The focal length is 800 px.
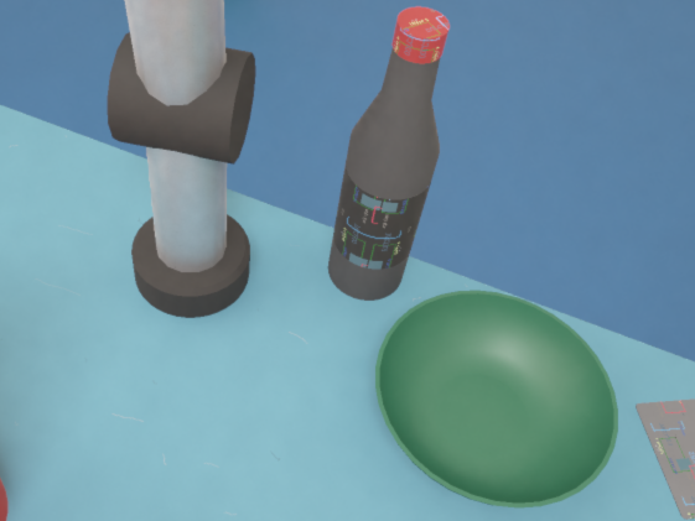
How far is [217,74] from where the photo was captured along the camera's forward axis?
0.44 meters

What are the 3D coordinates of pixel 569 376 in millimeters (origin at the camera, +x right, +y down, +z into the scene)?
(156, 82, 571)

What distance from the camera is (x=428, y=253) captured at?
1851 mm

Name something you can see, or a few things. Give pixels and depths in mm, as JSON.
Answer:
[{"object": "bowl", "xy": [496, 399], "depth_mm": 572}, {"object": "card", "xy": [694, 459], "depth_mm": 567}, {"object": "bottle", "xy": [389, 165], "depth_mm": 507}]

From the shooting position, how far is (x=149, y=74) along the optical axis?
0.43 meters

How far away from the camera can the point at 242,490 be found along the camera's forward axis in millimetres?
509

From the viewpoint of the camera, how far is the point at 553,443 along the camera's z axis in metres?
0.55

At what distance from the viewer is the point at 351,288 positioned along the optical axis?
2.001 feet

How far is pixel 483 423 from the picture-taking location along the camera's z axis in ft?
1.83

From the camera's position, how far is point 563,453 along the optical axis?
0.54m

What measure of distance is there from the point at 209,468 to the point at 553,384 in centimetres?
24.8

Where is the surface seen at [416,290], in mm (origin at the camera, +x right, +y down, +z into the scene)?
(54, 23, 630)
